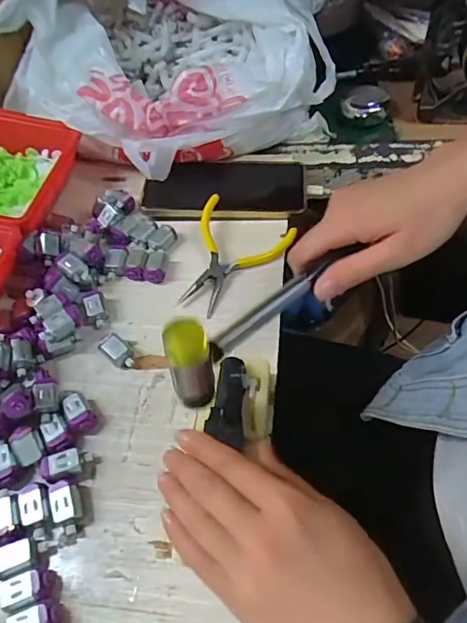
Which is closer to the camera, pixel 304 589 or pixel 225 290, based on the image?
pixel 304 589

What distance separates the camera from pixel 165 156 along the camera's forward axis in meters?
0.479

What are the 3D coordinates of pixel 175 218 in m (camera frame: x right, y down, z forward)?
(-0.057, -0.093, 0.470)

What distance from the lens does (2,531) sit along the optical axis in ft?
0.991

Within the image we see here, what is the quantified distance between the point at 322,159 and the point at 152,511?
409mm

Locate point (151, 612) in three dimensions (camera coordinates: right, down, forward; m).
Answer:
(-0.049, 0.179, 0.281)

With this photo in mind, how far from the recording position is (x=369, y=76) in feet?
2.050

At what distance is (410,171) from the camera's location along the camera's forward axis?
0.302 m

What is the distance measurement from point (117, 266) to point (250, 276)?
0.122m

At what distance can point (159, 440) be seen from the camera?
0.343 m

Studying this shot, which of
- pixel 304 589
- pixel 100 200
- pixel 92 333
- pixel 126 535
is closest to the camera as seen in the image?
pixel 304 589

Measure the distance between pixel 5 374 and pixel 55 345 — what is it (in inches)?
1.79

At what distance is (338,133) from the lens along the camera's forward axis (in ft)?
1.860

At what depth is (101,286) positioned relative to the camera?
0.433m

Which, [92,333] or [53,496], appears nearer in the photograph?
[53,496]

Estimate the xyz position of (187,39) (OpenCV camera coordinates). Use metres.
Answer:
(-0.059, -0.346, 0.603)

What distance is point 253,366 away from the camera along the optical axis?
13.32 inches

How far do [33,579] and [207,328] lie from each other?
21.0 centimetres

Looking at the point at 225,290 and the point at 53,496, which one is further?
the point at 225,290

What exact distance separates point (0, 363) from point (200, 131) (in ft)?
0.941

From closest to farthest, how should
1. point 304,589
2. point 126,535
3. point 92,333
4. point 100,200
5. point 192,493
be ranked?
1. point 304,589
2. point 192,493
3. point 126,535
4. point 92,333
5. point 100,200

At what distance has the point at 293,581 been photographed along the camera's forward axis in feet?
0.748

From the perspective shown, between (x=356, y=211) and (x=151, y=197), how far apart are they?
0.293 m
